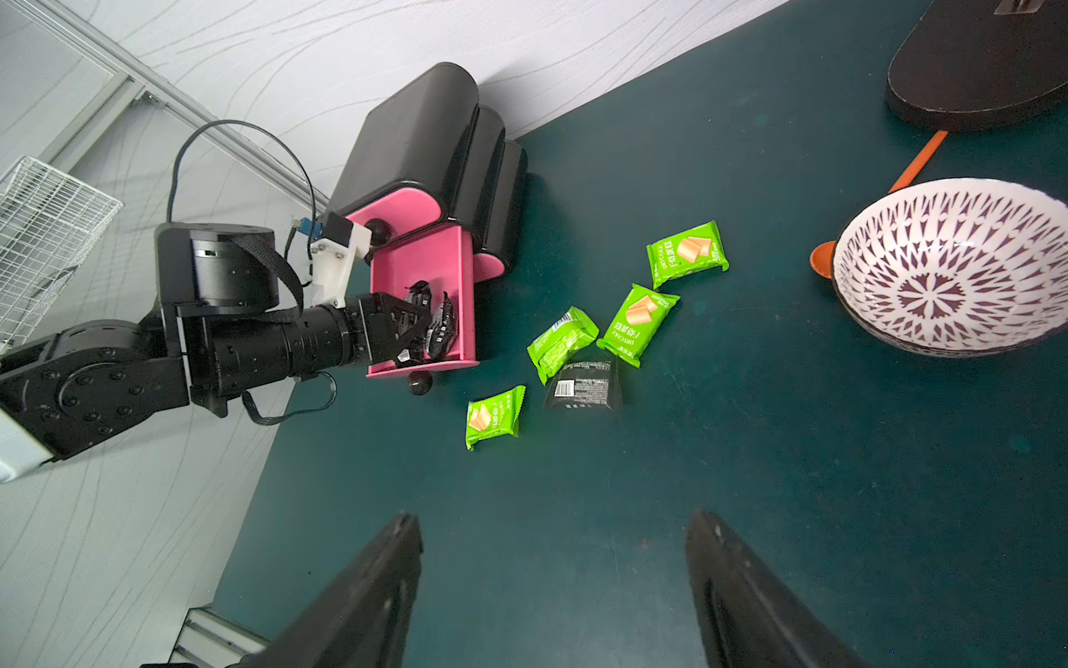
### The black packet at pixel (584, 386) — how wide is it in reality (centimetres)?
4.2 centimetres

